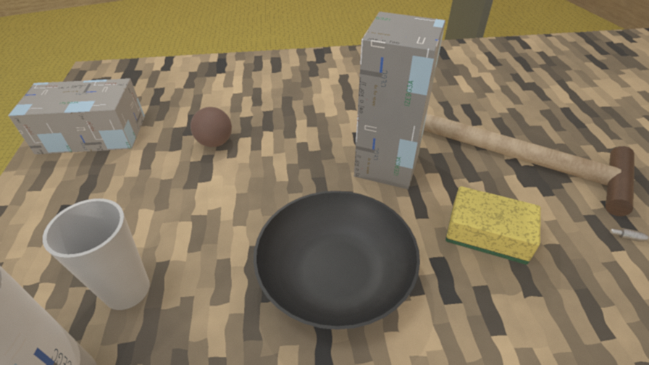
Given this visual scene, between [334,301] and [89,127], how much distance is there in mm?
412

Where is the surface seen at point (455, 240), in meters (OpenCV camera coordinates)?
(0.149, 0.066, 0.463)

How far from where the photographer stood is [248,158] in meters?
0.575

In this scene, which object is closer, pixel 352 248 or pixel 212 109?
pixel 352 248

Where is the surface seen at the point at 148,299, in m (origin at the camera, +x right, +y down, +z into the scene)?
(-0.181, 0.121, 0.421)

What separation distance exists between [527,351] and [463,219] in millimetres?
139

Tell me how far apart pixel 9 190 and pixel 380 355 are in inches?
20.14

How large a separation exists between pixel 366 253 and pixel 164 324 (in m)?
0.220

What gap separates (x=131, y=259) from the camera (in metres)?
0.381

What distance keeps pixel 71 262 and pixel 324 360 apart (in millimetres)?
234

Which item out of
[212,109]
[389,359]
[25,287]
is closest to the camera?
[389,359]

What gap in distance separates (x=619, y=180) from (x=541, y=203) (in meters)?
0.096

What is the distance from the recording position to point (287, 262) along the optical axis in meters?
0.442

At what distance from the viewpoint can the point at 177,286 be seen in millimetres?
431

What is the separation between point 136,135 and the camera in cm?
61.0

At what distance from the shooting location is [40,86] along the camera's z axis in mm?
586

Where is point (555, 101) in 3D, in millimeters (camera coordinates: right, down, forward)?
(378, -132, 666)

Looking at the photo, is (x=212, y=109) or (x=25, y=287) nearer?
(x=25, y=287)

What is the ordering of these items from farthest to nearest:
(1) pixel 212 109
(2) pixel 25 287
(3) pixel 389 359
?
(1) pixel 212 109
(2) pixel 25 287
(3) pixel 389 359

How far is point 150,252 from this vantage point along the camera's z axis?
46.3 centimetres

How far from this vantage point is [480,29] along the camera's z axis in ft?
6.734

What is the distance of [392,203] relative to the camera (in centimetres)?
51.1
